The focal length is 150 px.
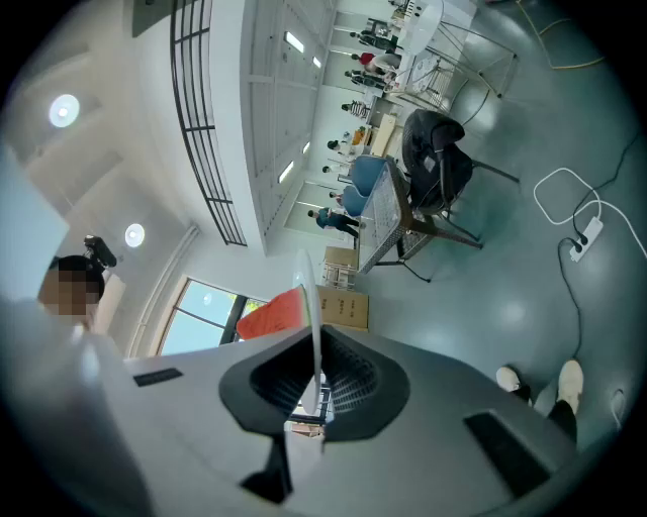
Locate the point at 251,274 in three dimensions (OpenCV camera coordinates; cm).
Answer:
(-196.7, 51.9, 393.0)

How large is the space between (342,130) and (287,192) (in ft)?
10.754

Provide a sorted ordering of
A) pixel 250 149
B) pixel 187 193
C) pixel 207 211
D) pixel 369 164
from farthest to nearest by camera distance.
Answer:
pixel 207 211, pixel 187 193, pixel 250 149, pixel 369 164

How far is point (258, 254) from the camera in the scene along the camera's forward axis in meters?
4.227

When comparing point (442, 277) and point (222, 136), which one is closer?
point (442, 277)

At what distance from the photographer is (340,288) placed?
351.8 cm

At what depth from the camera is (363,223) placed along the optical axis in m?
1.359

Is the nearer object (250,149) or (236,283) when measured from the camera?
(250,149)

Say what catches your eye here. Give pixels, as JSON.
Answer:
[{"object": "plate", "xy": [308, 294]}, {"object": "watermelon", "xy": [271, 314]}]

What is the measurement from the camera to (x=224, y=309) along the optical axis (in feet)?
11.488

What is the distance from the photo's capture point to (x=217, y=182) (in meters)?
2.605

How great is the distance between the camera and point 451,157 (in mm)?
459

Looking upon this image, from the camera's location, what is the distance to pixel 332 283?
356.7 cm

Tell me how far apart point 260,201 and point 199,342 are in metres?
3.947

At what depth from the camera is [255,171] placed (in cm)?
285.1

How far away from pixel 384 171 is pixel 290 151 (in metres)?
4.664

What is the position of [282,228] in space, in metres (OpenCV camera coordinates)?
(-1.337, -0.877, 4.893)

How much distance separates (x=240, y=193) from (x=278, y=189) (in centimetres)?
228.4
